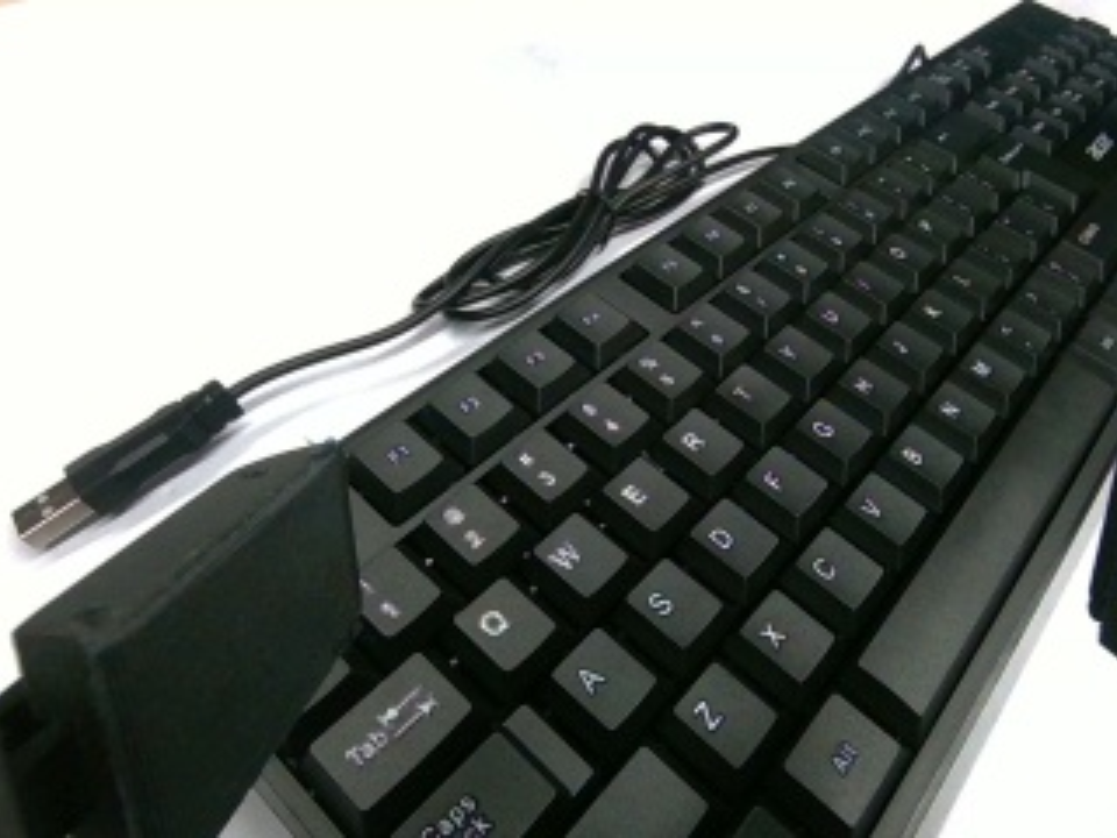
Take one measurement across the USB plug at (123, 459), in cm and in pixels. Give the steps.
True size ≈ 1.2 cm
Endpoints: (112, 442), (141, 489)
Size in pixels = √((141 − 112)² + (489 − 442)²) = 55 px
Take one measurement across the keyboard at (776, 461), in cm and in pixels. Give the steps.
True size ≈ 13.0 cm
Endpoints: (519, 325), (1037, 600)
Size in pixels = √((1037 − 519)² + (600 − 325)²) = 586 px
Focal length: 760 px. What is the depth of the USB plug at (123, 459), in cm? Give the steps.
Depth = focal length × true size ÷ size in pixels = 760 × 1.2 ÷ 55 = 16.6 cm
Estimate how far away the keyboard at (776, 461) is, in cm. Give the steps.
Depth = focal length × true size ÷ size in pixels = 760 × 13.0 ÷ 586 = 16.9 cm
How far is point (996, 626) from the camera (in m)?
0.151
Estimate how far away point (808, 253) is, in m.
0.209
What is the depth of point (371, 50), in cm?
29.8
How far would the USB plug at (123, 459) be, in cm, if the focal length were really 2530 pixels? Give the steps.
Depth = focal length × true size ÷ size in pixels = 2530 × 1.2 ÷ 55 = 55.2 cm
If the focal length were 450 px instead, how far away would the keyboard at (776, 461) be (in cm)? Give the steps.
Depth = focal length × true size ÷ size in pixels = 450 × 13.0 ÷ 586 = 10.0 cm
